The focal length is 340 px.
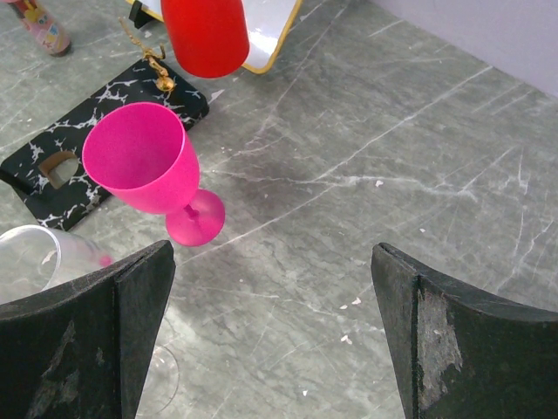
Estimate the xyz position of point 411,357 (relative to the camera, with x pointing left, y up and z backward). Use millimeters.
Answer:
(-39, -46, -105)

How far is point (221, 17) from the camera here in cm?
30.4

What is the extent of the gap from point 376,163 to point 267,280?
0.654 feet

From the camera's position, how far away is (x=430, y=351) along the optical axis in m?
0.09

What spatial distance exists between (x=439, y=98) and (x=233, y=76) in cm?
29.4

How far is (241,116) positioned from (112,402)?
42.3 centimetres

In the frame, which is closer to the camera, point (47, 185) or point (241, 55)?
point (241, 55)

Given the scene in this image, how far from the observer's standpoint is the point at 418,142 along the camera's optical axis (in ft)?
1.46

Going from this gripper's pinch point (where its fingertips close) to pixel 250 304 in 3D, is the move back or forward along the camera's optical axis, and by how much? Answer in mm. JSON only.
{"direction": "forward", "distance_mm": 231}

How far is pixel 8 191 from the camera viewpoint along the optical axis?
1.495ft

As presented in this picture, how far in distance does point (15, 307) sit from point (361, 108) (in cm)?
45.4

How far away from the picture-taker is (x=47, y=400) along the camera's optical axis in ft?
0.23

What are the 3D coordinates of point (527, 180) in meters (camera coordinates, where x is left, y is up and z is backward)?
(-0.295, 0.033, -0.415)

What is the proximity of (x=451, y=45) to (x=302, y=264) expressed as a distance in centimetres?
39.2

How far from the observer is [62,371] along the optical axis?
0.07 m

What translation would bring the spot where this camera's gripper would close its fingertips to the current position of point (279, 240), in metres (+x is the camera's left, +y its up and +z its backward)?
(0.004, -0.023, -0.256)

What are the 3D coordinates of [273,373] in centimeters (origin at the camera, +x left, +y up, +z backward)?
(1.3, -17.2, -35.3)

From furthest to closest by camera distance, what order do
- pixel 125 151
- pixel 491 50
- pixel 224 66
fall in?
pixel 491 50
pixel 224 66
pixel 125 151

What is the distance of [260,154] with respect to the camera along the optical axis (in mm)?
452

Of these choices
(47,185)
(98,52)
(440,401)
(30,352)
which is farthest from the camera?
(98,52)

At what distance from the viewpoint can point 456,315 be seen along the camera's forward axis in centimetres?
7.9

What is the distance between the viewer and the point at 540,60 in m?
0.44

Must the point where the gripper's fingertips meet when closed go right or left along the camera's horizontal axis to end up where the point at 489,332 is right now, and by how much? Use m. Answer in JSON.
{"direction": "right", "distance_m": 0.043}

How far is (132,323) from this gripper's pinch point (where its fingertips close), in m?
0.07

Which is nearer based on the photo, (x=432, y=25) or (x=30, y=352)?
(x=30, y=352)

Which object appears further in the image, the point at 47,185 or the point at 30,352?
the point at 47,185

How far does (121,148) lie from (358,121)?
0.30 m
